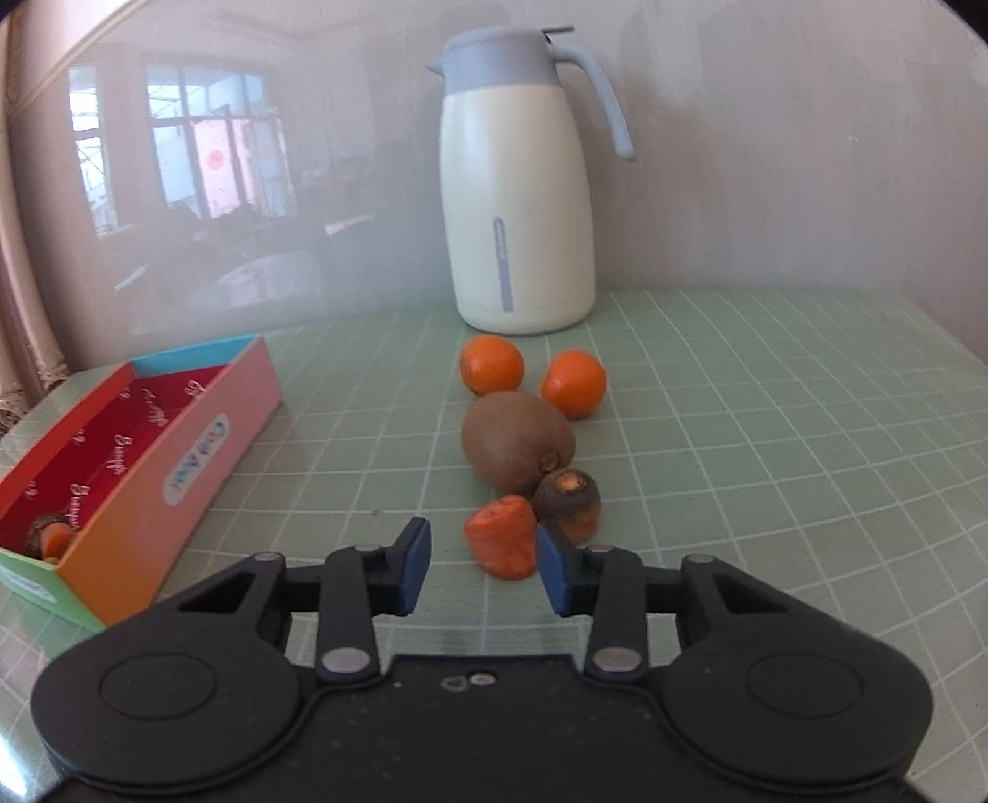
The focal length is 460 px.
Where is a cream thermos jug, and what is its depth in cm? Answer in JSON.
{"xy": [512, 171], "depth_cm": 31.4}
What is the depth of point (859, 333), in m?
0.325
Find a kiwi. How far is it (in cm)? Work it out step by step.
Location: (516, 438)
Edge pixels: (473, 470), (555, 408)
Size in pixels = √((555 - 473)² + (470 - 408)²) = 103 px
Physical size ≈ 4.8 cm
Distance from the camera = focal length × physical size / size in pixels = 460 × 4.8 / 103 = 21.4 cm
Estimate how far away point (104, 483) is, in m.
0.268
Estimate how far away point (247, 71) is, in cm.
36.1
